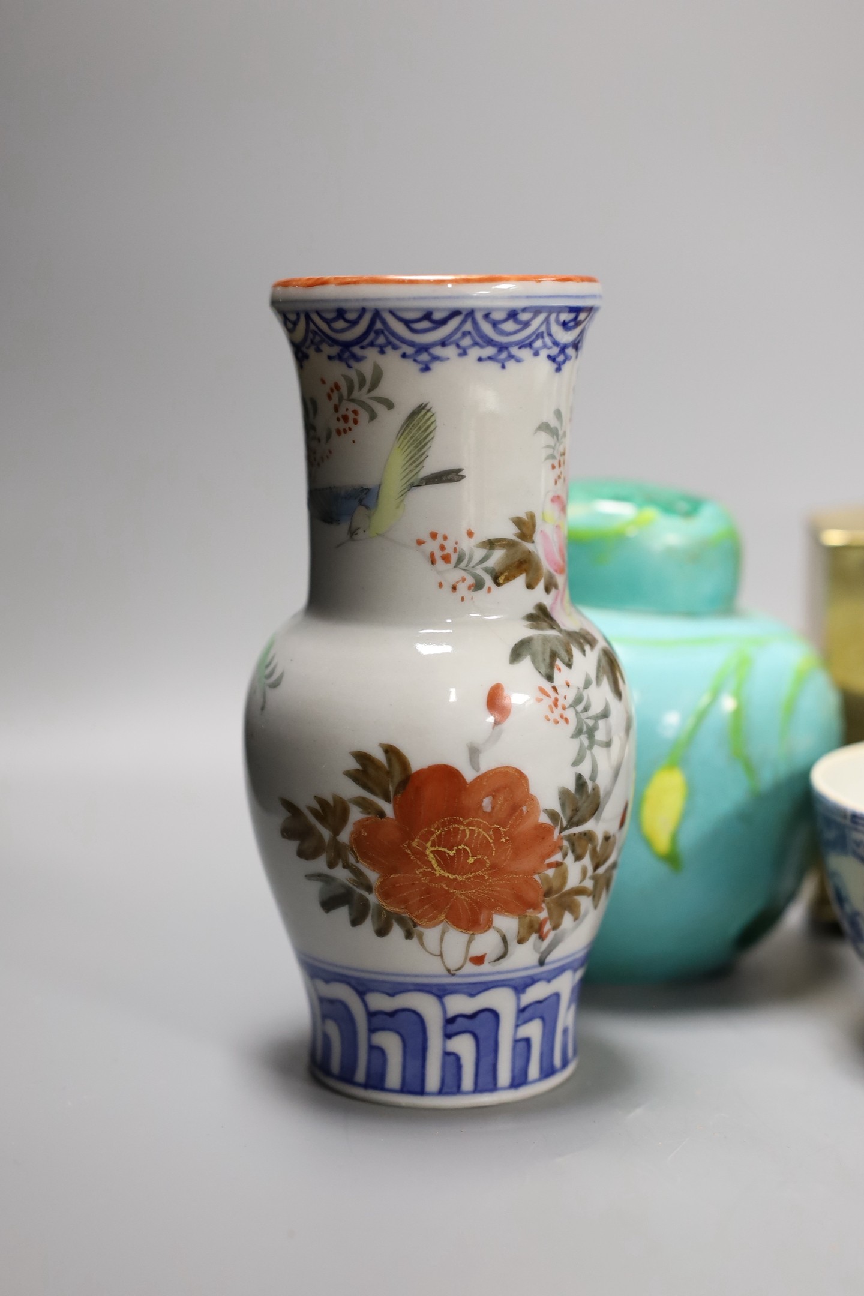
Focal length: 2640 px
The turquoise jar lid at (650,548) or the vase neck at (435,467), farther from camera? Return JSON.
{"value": "turquoise jar lid"}
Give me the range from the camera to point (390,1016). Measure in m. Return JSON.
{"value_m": 0.650}
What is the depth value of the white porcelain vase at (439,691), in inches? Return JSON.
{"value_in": 24.7}
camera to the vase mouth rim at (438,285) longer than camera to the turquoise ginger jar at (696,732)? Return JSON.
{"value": false}
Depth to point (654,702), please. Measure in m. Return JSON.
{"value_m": 0.711}
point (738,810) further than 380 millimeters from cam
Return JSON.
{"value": true}
